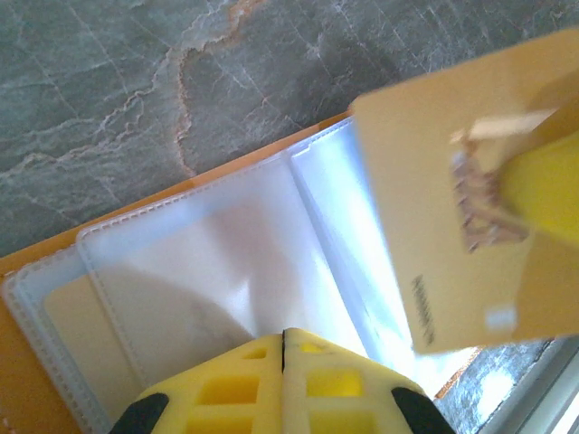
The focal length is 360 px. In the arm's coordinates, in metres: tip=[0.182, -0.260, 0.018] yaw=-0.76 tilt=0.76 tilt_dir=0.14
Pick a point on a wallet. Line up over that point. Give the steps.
Wallet: at (227, 262)
Going straight down, the gripper lands at: (273, 342)
Offset right in the picture ≈ -0.015 m
Offset up in the picture ≈ 0.023 m
Picture right, in the arm's axes = (cos(yaw), sin(yaw)) = (cos(-0.76), sin(-0.76)) = (0.725, -0.689)
Picture up, in the arm's axes = (-sin(yaw), cos(yaw)) = (0.689, 0.725)
Move = offset right · picture right + offset up · picture up = -0.015 · (0.725, -0.689) + 0.023 · (0.689, 0.725) = (0.005, 0.027) m
Goal = tip + move = (0.182, -0.260) + (0.005, 0.027) = (0.187, -0.233) m
Length of the move = √(0.005² + 0.027²) = 0.027 m
Lined up before the move (within 0.02 m)? 0.027 ≥ 0.02, so no
